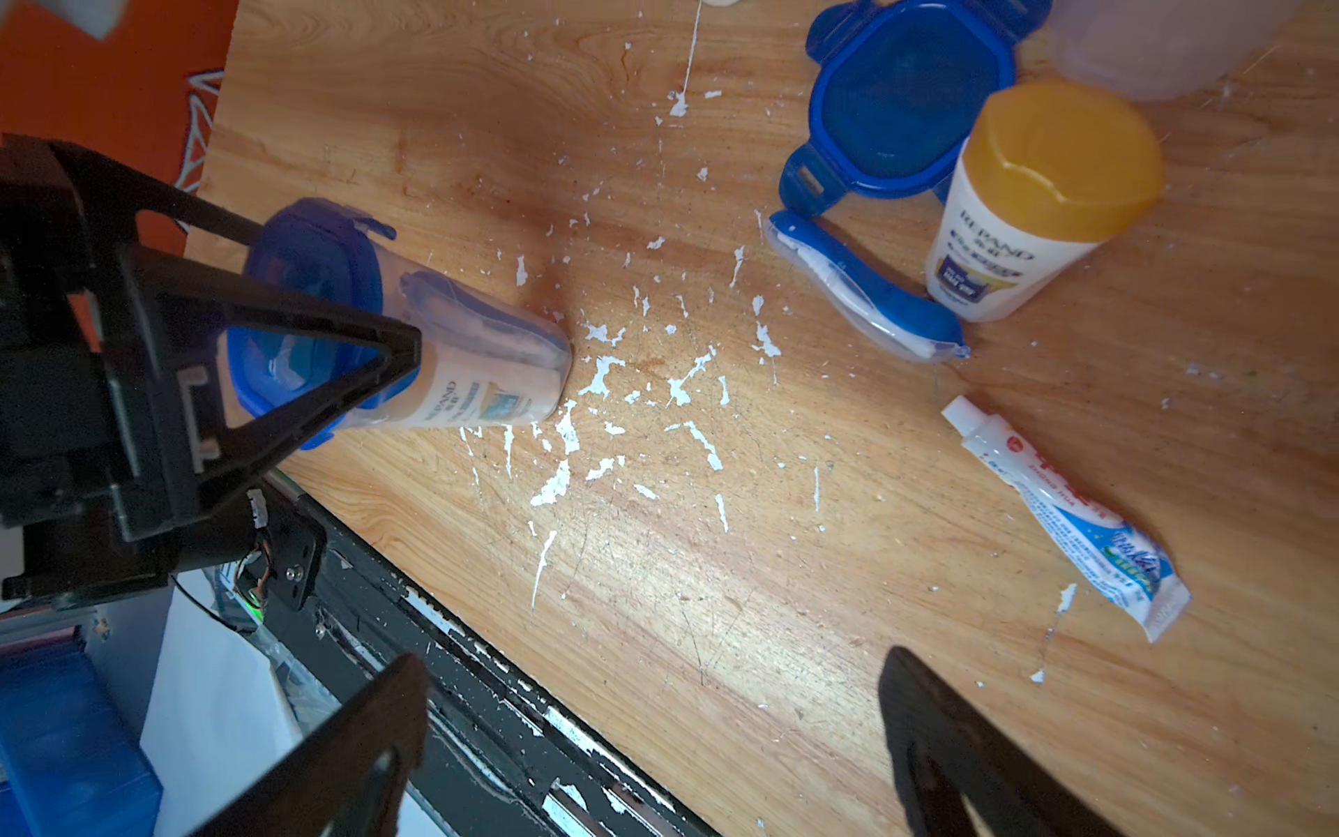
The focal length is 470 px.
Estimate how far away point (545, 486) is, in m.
0.305
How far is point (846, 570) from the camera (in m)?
0.227
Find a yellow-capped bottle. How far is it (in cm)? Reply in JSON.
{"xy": [1029, 197], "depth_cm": 11.3}
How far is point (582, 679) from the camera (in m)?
0.286
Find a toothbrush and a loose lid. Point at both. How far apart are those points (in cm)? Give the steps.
Toothbrush: at (863, 291), depth ≈ 21.7 cm
Loose lid: at (899, 103), depth ≈ 22.4 cm
Difference across the image ≈ 8.8 cm
Depth difference = 22.4 - 21.7 = 0.7 cm
Straight-line distance = √(difference across the image² + depth difference²) = √(8.8² + 0.7²) = 8.8 cm
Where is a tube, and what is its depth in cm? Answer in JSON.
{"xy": [1065, 523], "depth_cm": 18.2}
